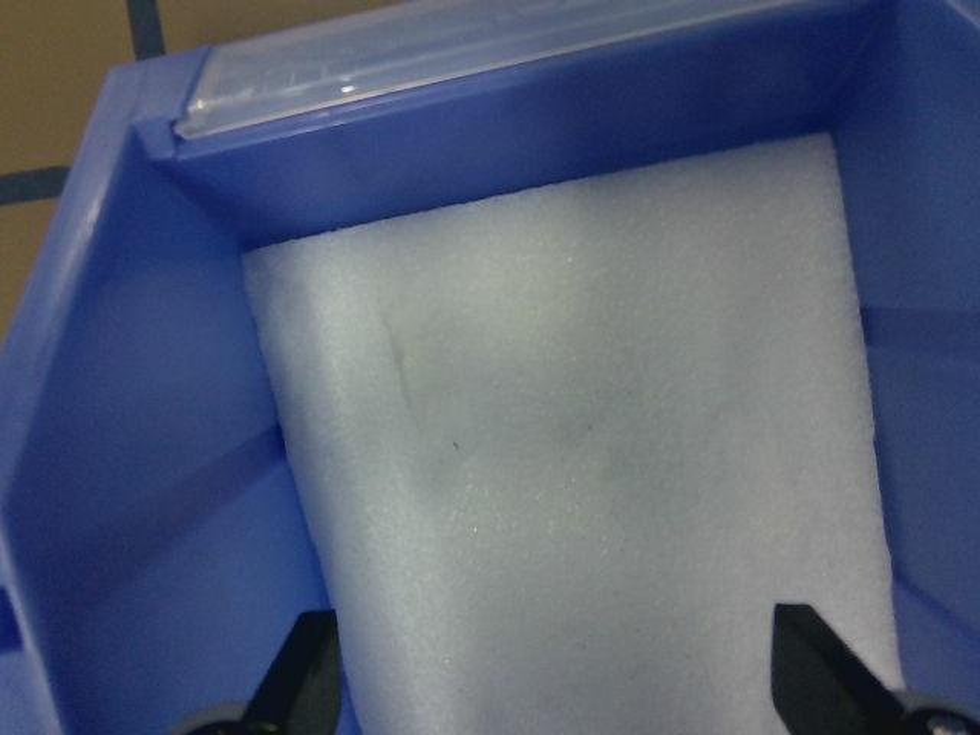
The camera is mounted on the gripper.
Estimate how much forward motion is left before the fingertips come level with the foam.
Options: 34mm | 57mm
57mm
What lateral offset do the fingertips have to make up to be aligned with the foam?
right: 12mm
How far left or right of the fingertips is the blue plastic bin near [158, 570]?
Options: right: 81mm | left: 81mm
left: 81mm
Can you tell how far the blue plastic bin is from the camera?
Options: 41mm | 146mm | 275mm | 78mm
146mm
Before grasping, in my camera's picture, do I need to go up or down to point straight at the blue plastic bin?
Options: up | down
up
